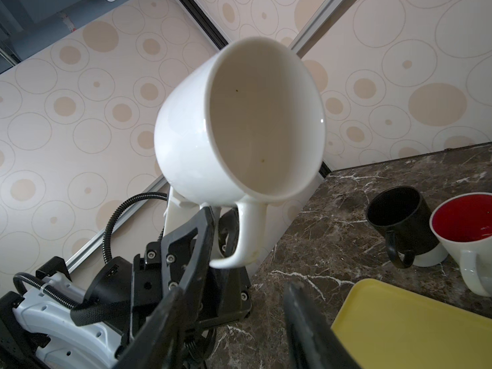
If the image's left-right axis were kept as is, which side of the white mug located at (473, 228) would the black mug located at (398, 212) be on: right or left? Answer: left
From the camera's view, does the white mug located at (473, 228) add to the count of things on the gripper's left side? Answer: no
If the right side of the image is trimmed away right up to the gripper, is the handle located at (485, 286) removed? Answer: yes
Would you disagree or agree that, from the camera's view, the handle is not on the gripper's right? Answer: disagree
A rangefinder aimed at the handle accidentally measured the black mug located at (398, 212) instead. Is the resulting reading for the handle too low or too high? Answer: too high
Which side of the black mug located at (398, 212) do I nudge, right or left, so it ends up farther from the middle of the image? Answer: left
